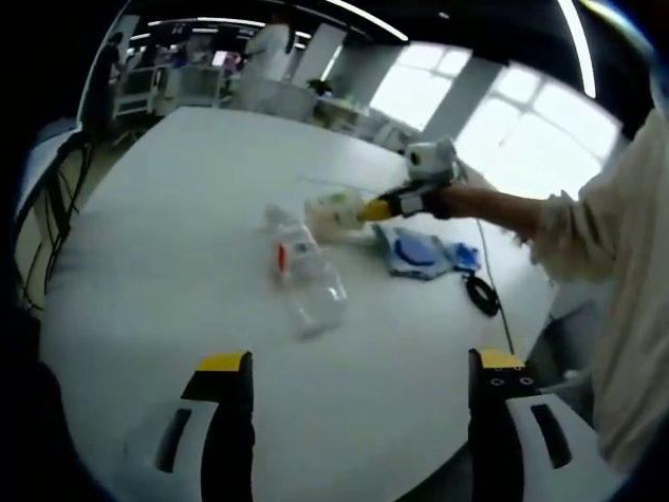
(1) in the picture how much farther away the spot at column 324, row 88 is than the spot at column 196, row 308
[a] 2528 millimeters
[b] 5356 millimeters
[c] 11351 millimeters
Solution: a
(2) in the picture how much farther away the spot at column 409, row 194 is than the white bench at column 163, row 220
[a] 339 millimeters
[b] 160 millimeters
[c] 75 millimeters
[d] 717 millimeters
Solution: c
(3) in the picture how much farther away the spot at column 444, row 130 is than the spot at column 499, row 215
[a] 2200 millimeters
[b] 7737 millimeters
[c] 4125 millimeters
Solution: a
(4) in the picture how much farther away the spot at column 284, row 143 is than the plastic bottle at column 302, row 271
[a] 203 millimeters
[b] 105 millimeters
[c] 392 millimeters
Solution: c
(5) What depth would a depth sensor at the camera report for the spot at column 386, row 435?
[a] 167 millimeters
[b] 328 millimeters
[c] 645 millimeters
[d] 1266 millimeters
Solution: a
